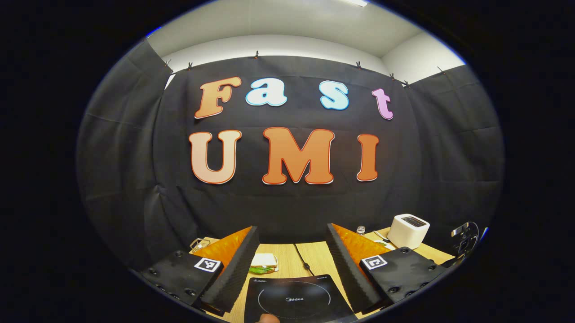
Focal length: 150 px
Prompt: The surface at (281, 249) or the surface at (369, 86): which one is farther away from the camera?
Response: surface at (369, 86)

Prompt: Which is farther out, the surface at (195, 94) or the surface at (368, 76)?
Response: surface at (368, 76)

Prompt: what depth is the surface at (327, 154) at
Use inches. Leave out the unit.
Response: 26.6

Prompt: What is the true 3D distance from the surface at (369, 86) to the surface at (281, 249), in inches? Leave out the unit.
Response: 49.9

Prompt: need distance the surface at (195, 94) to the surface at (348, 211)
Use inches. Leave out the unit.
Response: 47.1

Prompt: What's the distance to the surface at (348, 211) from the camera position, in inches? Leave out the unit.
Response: 26.6

